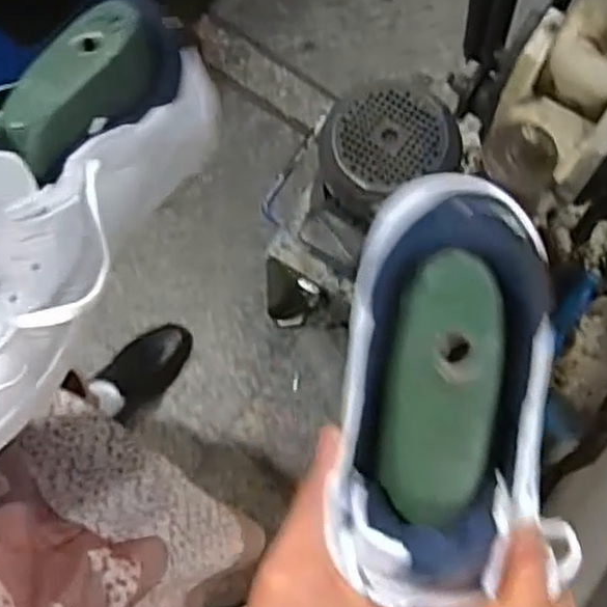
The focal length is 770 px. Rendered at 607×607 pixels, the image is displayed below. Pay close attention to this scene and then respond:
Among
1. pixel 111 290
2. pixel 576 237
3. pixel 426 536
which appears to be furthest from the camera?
pixel 111 290

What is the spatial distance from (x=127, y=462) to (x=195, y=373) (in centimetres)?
66.7

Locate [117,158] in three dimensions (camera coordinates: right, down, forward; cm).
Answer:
(-9.8, -7.9, 42.8)

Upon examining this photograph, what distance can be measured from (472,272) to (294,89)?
3.774 ft

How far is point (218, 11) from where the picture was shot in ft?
4.78

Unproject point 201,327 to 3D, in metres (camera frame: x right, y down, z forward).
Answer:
(-0.166, 0.039, 1.327)

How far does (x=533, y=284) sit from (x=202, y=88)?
26.7cm

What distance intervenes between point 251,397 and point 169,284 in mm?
240

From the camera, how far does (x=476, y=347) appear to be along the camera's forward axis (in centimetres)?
26.1

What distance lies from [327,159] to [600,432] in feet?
1.75

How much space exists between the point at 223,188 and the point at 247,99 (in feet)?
0.57

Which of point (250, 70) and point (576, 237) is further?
point (250, 70)

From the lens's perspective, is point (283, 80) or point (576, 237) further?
point (283, 80)

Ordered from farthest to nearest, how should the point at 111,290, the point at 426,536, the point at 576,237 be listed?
the point at 111,290
the point at 576,237
the point at 426,536

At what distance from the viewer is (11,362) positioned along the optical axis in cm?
42.6

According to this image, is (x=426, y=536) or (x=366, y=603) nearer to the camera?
(x=426, y=536)

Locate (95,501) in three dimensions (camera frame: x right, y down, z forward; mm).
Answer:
(-149, 144, 589)

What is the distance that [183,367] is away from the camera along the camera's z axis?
1.32 meters

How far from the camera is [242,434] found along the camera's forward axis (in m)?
1.28

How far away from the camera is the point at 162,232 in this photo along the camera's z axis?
135.2 centimetres

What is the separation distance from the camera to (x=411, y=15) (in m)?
1.40

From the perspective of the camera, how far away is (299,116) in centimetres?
137.3

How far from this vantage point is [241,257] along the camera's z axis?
4.376 feet
